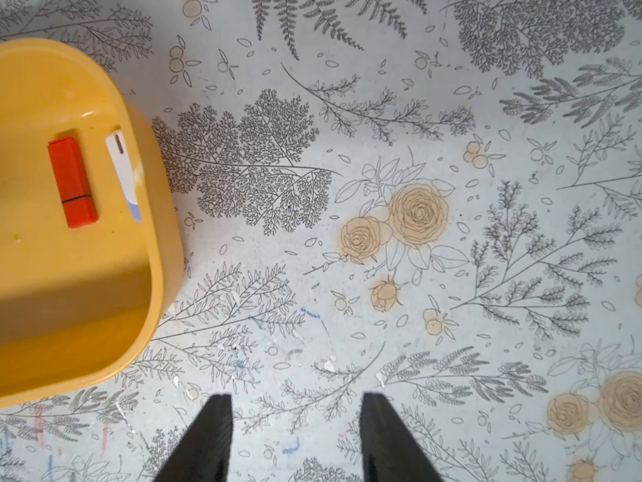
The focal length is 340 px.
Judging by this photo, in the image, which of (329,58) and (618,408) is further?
(618,408)

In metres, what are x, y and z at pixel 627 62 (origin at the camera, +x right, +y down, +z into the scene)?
(0.199, -0.109, 0.232)

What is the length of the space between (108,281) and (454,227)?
0.778ft

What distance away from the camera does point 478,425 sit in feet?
0.816

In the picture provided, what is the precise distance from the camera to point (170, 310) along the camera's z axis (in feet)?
0.763

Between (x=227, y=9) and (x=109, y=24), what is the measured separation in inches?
3.21

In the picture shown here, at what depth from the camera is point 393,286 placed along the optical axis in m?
0.238

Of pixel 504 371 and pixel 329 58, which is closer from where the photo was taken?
pixel 329 58

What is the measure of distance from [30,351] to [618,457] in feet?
1.307

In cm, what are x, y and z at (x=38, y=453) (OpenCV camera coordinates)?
(-20.2, 14.1, 23.8)

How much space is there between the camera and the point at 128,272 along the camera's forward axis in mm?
225

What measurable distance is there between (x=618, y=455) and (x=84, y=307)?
374 mm

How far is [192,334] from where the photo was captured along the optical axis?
23.5 cm

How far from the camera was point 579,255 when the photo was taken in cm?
24.2

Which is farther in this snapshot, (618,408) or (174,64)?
(618,408)

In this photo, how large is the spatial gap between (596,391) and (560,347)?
3.7 cm

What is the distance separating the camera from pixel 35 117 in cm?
20.6

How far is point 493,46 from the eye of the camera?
8.92 inches

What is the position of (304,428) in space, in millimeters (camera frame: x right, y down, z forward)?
(-12, 119, 244)

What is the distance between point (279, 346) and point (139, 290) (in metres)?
0.102

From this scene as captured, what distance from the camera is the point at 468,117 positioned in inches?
9.05
